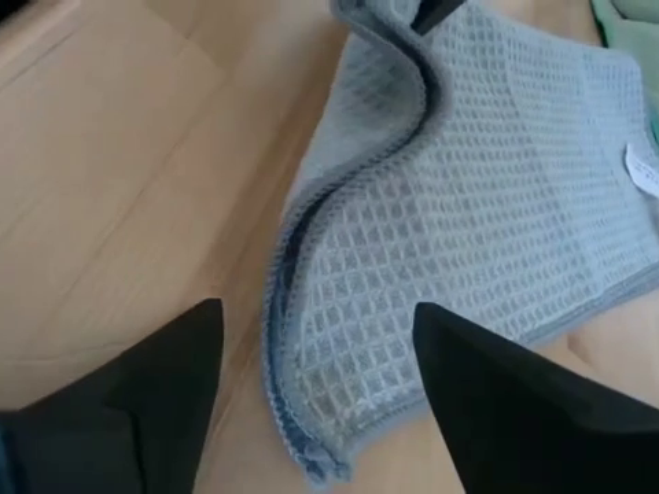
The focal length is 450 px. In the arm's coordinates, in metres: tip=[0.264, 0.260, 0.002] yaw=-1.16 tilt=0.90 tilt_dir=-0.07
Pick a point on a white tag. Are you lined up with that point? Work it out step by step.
White tag: at (650, 180)
Spot straight below the gripper: (292, 333)
Offset right in the image ≈ 0.329 m
Offset up in the image ≈ 0.159 m
Image right, in the arm's axes = (cos(yaw), sin(yaw)) = (cos(-1.16), sin(-1.16)) = (0.399, -0.917)
Image up, in the arm's axes = (-sin(yaw), cos(yaw)) = (0.917, 0.399)
Move = offset right · image right + offset up · image up = 0.329 · (0.399, -0.917) + 0.159 · (0.917, 0.399) = (0.277, -0.238) m
New position = tip + move = (0.264, 0.260) + (0.277, -0.238) = (0.541, 0.022) m
Length of the move = √(0.277² + (-0.238)²) = 0.365 m
Lined up (within 0.02 m)? 0.365 ≥ 0.02, so no
